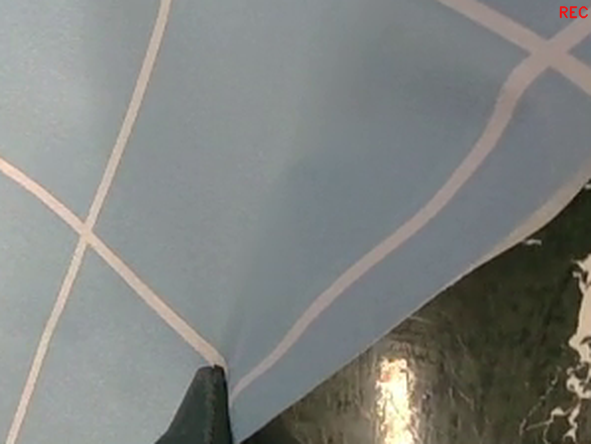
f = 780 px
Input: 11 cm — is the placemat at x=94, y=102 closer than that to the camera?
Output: no
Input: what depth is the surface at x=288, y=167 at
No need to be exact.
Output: 20 cm
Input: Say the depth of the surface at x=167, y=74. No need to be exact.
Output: 20 cm
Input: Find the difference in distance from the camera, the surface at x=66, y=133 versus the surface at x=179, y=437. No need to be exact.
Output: 10 cm
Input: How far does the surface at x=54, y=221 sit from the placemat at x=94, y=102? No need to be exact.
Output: 4 cm
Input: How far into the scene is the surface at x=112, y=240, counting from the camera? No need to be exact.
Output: 22 cm
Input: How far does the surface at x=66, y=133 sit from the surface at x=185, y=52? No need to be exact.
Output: 4 cm
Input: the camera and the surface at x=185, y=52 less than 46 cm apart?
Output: yes
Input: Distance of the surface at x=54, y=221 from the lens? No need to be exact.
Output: 22 cm
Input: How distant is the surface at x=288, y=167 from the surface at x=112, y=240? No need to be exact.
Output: 6 cm
